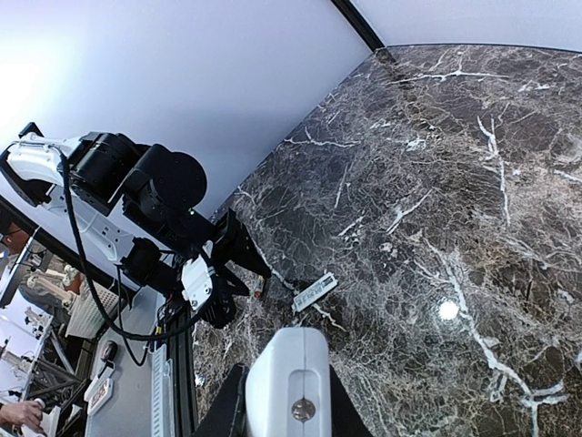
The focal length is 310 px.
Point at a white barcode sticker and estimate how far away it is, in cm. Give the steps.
Position in the image: (326, 282)
Edges: (293, 308), (334, 277)
Span in pixels = sqrt((334 - 293)^2 + (308 - 277)^2) = 51 px
Actual span ≈ 6.1 cm
Distance from the camera = focal length * actual span / span in pixels = 310 * 6.1 / 51 = 37.1 cm
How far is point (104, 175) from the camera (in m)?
0.294
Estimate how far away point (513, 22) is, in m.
0.324
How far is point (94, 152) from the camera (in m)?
0.296
